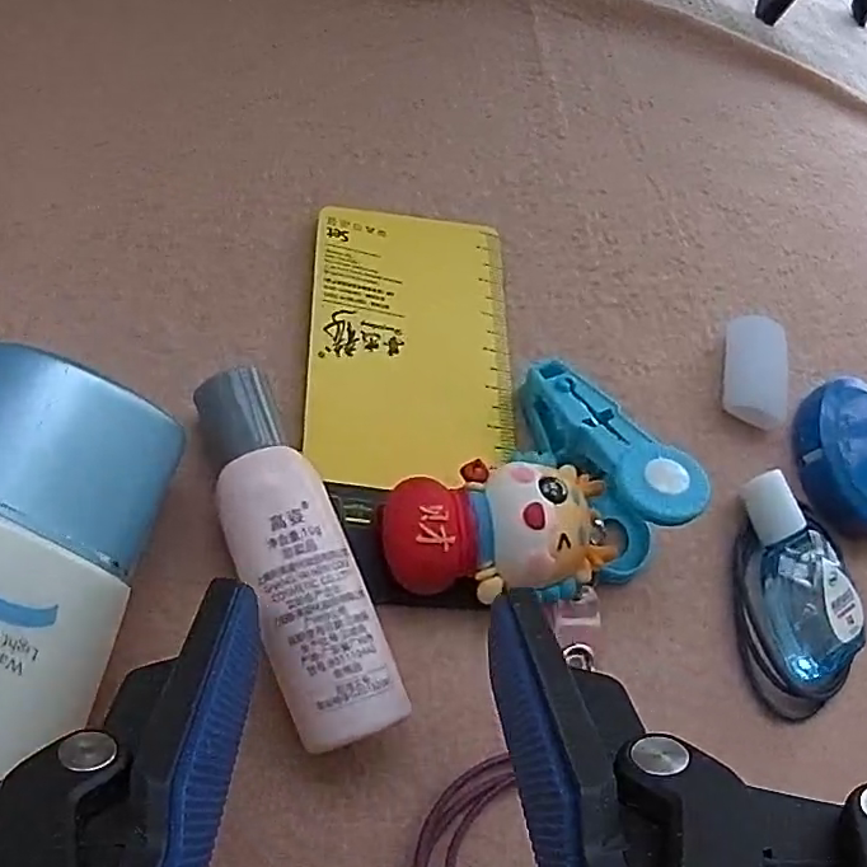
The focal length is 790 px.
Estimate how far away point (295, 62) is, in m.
0.206
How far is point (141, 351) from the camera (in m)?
0.159
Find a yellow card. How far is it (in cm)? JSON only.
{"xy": [408, 343], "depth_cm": 17.8}
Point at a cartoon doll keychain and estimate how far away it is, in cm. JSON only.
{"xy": [495, 526], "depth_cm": 15.0}
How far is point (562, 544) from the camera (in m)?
0.147
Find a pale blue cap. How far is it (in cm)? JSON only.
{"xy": [51, 450], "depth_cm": 11.9}
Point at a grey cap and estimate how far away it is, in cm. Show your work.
Location: (240, 413)
Edges: (221, 371), (248, 452)
Size in the image = √((248 − 221)² + (452 − 371)²) = 85 px
True size ≈ 1.7 cm
Distance from the camera = focal length × true size / size in the image = 790 × 1.7 / 85 = 15.8 cm
